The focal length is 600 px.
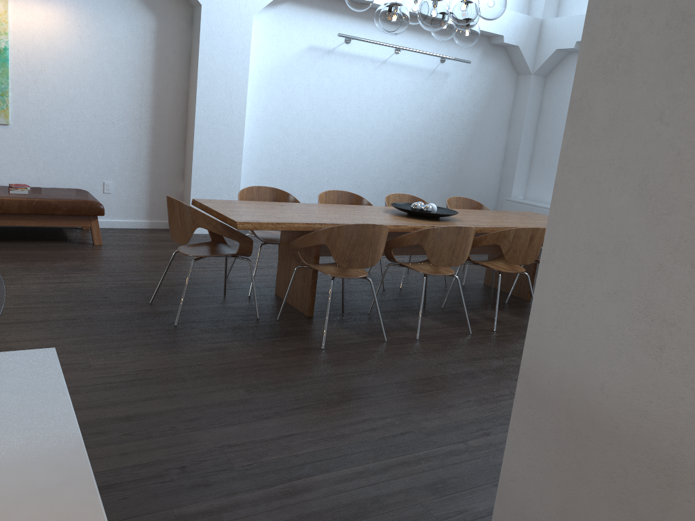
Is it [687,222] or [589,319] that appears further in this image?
[589,319]

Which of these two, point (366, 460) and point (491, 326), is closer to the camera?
point (366, 460)

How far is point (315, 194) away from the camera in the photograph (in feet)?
26.8

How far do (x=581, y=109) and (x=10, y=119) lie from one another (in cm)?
616

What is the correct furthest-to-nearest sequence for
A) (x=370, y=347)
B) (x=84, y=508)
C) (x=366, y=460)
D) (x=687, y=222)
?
(x=370, y=347)
(x=366, y=460)
(x=687, y=222)
(x=84, y=508)

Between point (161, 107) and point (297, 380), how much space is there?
4.63 meters

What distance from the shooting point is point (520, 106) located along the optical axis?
9.48 m

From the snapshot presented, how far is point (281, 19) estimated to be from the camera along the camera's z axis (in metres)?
7.34

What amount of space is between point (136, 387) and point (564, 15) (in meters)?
8.61

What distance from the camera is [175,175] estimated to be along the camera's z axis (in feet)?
23.4

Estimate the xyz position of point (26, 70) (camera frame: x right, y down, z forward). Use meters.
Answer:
(-3.27, -1.93, 6.12)

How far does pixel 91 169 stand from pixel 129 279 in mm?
2301

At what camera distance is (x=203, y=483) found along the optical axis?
92.8 inches

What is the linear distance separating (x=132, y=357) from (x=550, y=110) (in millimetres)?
7904

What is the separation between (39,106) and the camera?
626 centimetres

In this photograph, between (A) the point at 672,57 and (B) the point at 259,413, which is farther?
(B) the point at 259,413

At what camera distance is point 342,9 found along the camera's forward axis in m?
7.72

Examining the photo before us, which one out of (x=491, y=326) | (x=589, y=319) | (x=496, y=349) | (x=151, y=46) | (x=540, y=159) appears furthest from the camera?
(x=540, y=159)

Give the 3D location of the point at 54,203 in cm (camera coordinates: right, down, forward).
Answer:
(-279, -54, 573)

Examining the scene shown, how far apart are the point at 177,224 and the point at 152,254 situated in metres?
1.99

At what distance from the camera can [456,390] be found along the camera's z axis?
3515 mm

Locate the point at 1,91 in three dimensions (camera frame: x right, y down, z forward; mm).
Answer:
(-3478, -1700, 6042)

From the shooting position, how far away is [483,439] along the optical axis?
9.74 feet
